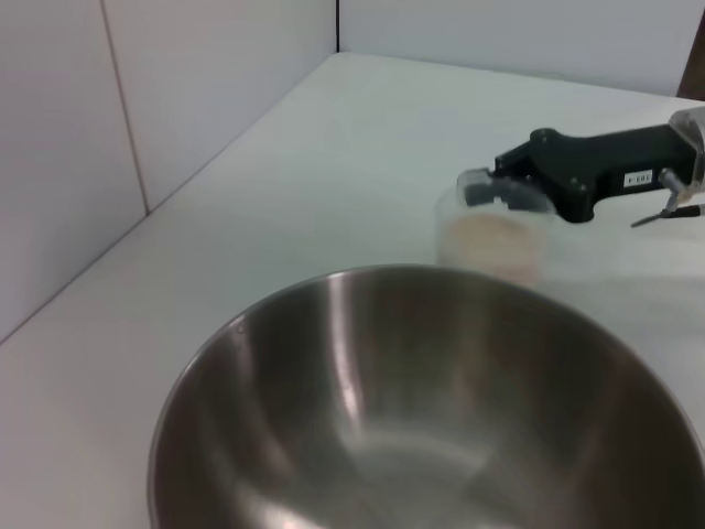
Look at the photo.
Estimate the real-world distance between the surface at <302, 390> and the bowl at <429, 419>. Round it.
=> 0.08 m
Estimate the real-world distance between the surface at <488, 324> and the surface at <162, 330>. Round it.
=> 0.22 m
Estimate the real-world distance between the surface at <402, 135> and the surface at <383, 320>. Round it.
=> 0.33 m
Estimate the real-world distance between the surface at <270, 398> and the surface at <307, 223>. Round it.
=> 0.22 m
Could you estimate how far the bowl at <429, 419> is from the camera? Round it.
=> 0.39 m from the camera.
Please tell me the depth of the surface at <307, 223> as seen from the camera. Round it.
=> The camera is 0.55 m from the surface at <307, 223>.
